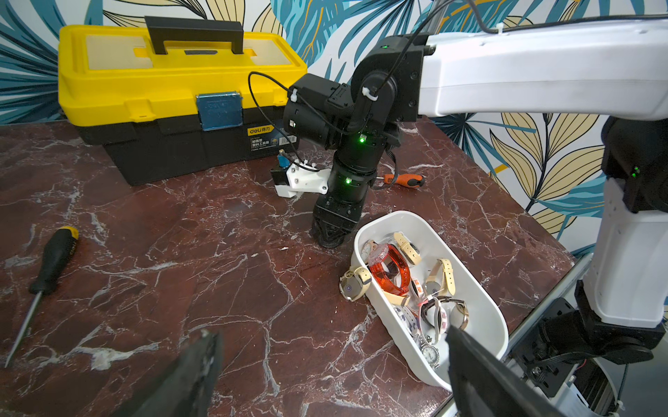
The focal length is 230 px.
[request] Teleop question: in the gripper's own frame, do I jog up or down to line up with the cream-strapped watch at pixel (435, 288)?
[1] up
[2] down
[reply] [2] down
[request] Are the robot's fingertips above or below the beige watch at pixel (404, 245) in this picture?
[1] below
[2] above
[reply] [1] below
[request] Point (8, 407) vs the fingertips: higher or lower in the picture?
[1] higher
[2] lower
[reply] [2] lower
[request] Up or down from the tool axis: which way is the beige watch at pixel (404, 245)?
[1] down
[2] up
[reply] [1] down
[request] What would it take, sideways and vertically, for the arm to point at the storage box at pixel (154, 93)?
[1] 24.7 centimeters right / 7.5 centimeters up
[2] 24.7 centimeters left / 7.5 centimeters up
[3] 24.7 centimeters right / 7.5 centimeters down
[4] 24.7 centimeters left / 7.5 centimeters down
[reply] [2] 24.7 centimeters left / 7.5 centimeters up
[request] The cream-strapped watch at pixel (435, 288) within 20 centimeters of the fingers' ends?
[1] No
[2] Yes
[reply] [1] No
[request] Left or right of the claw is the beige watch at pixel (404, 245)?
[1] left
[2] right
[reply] [2] right
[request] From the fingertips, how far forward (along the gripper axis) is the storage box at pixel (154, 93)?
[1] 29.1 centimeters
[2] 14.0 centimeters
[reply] [1] 29.1 centimeters
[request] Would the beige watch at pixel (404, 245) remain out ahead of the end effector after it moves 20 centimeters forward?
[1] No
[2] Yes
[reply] [2] Yes
